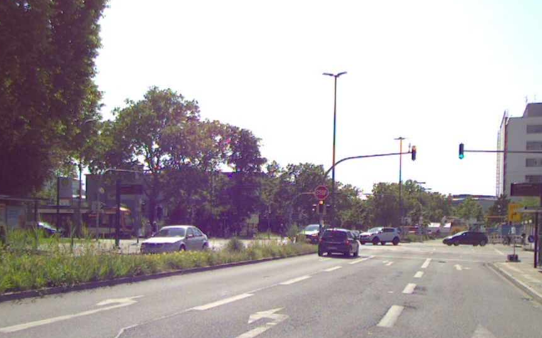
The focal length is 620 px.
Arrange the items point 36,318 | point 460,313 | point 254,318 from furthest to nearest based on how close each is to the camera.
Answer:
1. point 460,313
2. point 254,318
3. point 36,318

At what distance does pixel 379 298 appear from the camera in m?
12.9

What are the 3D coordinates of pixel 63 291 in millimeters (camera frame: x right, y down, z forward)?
(-3872, 2187, 11085)

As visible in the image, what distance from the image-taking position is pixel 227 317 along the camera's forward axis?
9156 millimetres

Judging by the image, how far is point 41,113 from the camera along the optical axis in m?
35.1

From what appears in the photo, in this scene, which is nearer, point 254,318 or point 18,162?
point 254,318

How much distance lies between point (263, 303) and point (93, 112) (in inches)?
2081

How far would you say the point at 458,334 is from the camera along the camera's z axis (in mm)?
8724

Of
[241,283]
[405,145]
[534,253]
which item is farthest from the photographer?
[405,145]

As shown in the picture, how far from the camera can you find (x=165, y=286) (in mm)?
12744

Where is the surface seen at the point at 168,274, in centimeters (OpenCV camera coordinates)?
(-259, 256, 1525)

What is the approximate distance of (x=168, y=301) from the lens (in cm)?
1045

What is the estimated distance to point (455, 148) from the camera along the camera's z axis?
127 ft

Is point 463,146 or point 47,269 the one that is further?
point 463,146

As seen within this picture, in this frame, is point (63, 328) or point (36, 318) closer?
point (63, 328)

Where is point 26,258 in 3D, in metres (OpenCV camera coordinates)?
(-4.68, 1.64, 11.38)

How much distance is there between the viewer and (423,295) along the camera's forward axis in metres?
13.8

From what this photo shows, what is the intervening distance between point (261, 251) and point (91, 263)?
13.5m

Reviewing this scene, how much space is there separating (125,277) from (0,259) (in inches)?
159

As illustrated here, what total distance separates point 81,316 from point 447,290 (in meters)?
9.70

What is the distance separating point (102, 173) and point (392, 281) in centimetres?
6609

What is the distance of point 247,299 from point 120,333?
4.39 metres

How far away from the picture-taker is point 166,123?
247 feet
